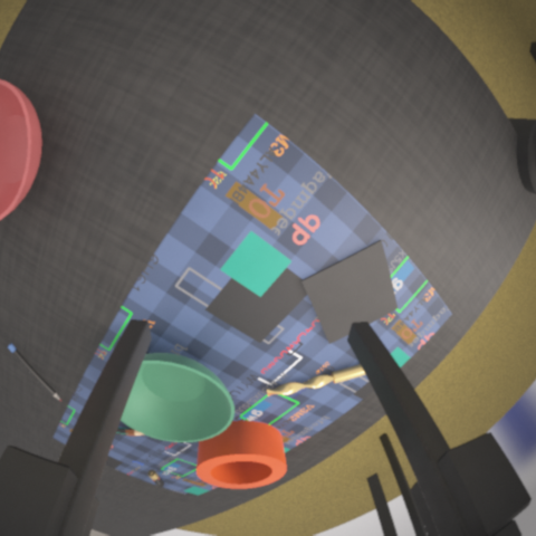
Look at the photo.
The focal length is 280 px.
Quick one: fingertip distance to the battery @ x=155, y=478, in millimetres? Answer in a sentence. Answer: Right now, the battery @ x=155, y=478 is 425 mm from the gripper tips.
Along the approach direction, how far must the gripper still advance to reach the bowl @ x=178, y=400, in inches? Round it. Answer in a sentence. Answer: For the fingertips to be even with the bowl @ x=178, y=400, the arm must advance 4 in.
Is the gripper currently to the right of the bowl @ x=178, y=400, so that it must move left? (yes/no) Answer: yes
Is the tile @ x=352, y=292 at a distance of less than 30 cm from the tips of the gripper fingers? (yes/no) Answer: yes
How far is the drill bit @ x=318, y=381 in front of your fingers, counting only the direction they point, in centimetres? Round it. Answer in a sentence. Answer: Projected onto the approach axis, the distance from the fingertips to the drill bit @ x=318, y=381 comes to 11 cm.
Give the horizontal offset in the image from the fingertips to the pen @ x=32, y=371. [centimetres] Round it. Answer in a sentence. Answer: In the left-right direction, the pen @ x=32, y=371 is displaced from the claw by 26 cm left.
